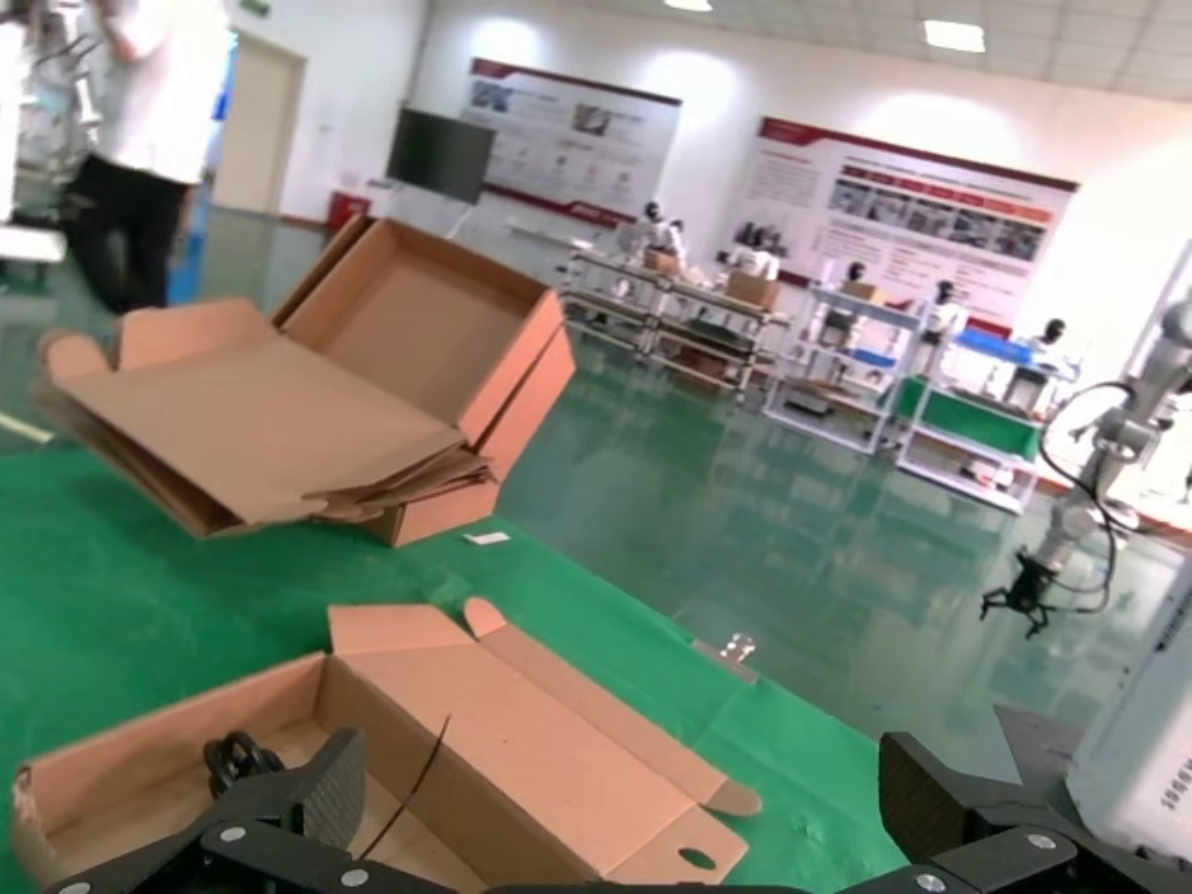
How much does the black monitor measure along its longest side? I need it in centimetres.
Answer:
It comes to about 86.4 cm.
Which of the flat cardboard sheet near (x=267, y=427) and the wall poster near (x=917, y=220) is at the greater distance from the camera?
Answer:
The wall poster is more distant.
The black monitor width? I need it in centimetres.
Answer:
Just about 60.4 cm.
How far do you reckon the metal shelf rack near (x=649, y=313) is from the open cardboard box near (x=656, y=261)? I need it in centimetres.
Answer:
They're about 43.5 cm apart.
